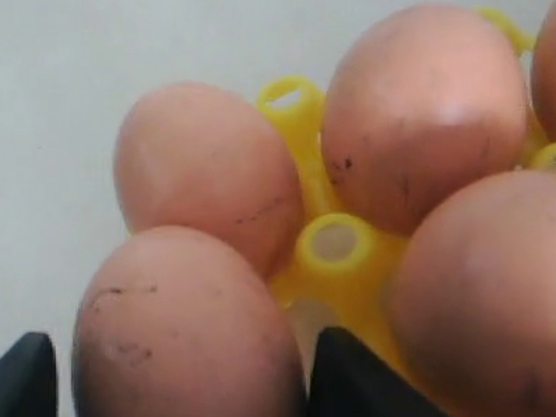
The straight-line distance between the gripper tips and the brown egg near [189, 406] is 2 cm.
